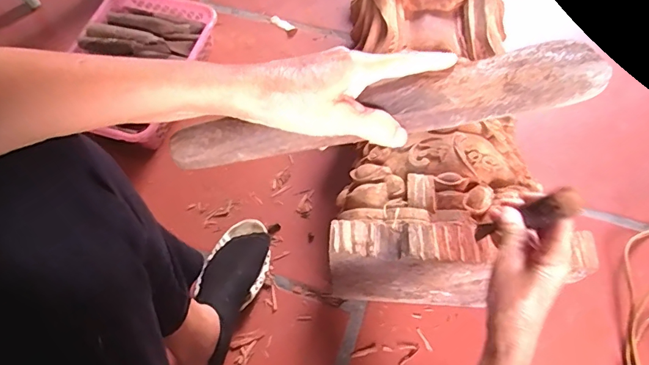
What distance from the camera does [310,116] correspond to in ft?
1.01

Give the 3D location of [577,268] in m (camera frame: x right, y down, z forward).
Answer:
(0.268, 0.092, 0.476)

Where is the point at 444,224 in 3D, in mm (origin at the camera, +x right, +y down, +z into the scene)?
(137, 49, 513)

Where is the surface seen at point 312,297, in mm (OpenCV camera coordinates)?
(-18, 178, 695)

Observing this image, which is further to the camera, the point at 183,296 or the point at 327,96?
the point at 183,296

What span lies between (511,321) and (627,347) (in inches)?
15.50

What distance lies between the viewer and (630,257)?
685mm

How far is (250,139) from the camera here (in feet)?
1.10

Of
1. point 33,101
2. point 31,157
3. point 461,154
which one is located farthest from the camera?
point 461,154

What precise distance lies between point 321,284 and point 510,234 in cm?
36.8

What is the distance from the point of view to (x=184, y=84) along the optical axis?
293mm

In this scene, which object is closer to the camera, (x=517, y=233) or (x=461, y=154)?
(x=517, y=233)

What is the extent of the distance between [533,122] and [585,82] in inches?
20.21

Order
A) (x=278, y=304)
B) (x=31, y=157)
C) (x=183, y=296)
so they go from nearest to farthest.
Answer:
1. (x=31, y=157)
2. (x=183, y=296)
3. (x=278, y=304)

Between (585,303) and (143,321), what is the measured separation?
59.9 cm

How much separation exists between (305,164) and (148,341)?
460 mm

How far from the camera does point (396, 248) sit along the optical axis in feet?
1.65

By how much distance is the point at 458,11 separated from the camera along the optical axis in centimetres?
75.3

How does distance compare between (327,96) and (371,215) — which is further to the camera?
(371,215)

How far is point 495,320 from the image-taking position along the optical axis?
1.233ft

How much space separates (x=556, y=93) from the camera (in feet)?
1.12

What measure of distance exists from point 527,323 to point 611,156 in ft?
1.78

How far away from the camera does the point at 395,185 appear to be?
1.813ft
